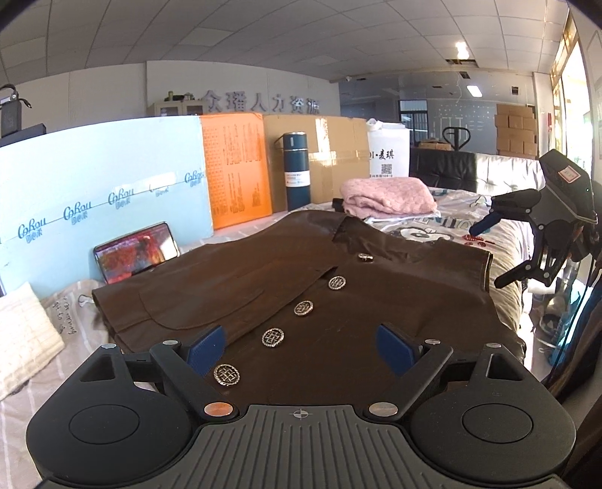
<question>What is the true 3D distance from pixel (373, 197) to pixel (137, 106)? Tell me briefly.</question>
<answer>I'd say 4.18 m.</answer>
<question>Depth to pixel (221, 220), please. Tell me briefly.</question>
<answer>About 0.69 m from the camera.</answer>
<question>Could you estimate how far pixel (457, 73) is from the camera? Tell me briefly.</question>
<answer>Around 3.93 m.</answer>
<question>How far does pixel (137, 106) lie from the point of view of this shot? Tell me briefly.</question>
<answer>Roughly 3.14 m.</answer>
